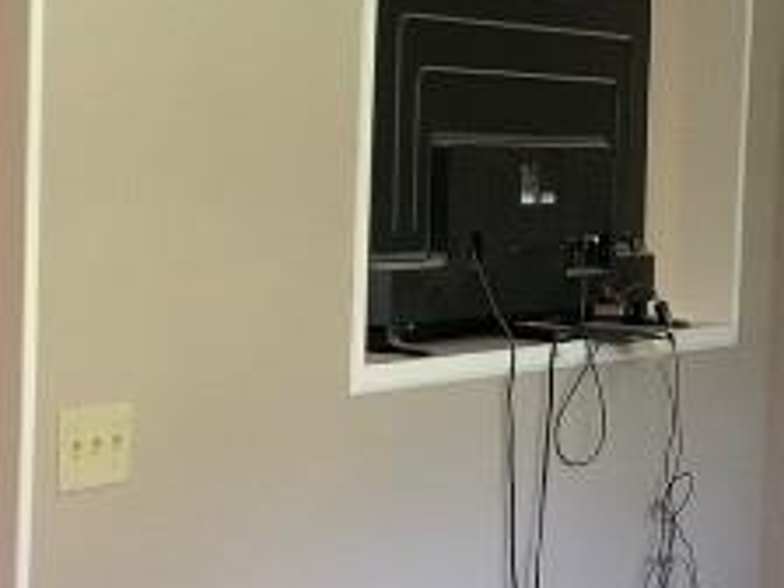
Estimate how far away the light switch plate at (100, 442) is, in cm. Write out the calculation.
Edges: (95, 404), (95, 490)
Physical size ≈ 11.9 cm
Apparent size = 490 - 404 = 86 px
Focal length ≈ 2280 px
Depth = focal length * physical size / apparent size = 2280 * 11.9 / 86 = 315.5 cm
